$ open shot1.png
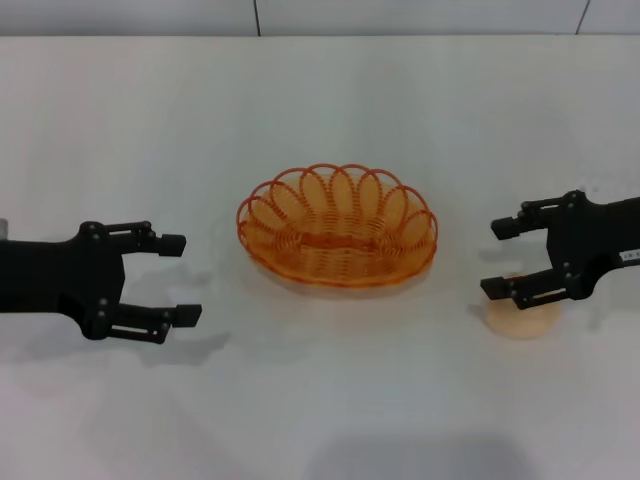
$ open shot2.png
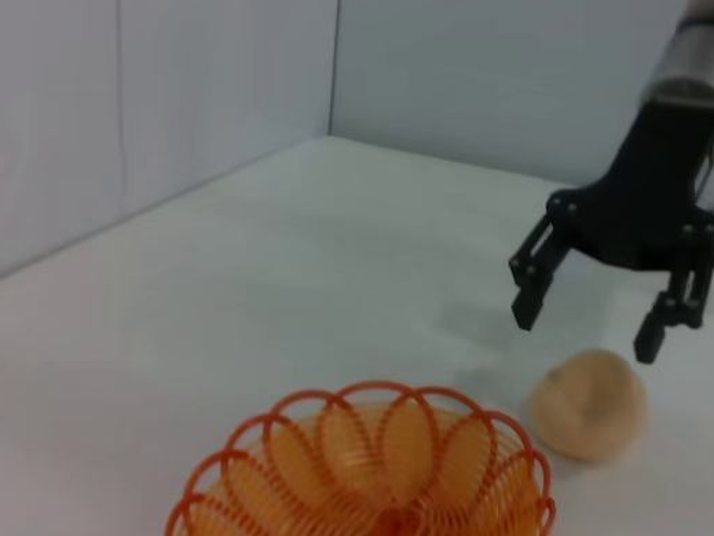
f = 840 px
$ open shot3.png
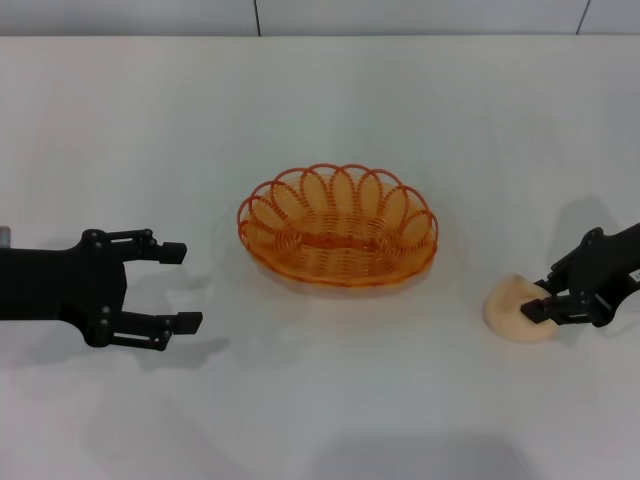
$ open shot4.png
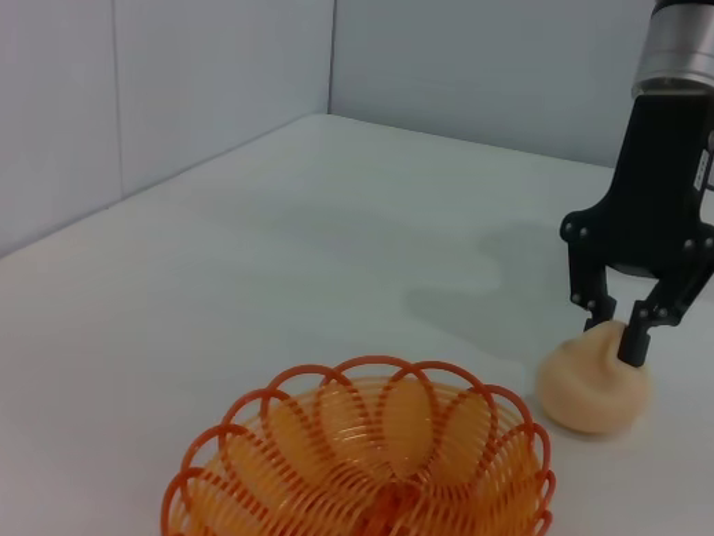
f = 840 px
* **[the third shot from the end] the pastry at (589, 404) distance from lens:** 44.8 centimetres
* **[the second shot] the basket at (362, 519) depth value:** 38.3 centimetres
